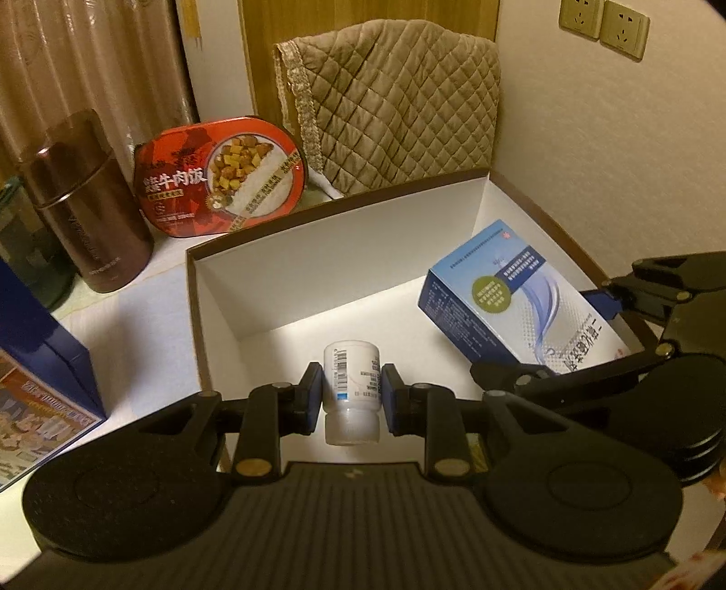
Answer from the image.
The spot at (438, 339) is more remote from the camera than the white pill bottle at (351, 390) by 0.152 m.
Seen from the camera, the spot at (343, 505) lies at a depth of 0.051 m.
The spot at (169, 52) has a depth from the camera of 0.790 m.
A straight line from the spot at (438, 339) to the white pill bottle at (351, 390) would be 0.169 m long.
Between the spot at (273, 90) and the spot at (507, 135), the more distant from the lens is the spot at (507, 135).
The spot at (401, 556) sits 0.039 m from the camera.
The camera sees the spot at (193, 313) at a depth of 0.171 m.
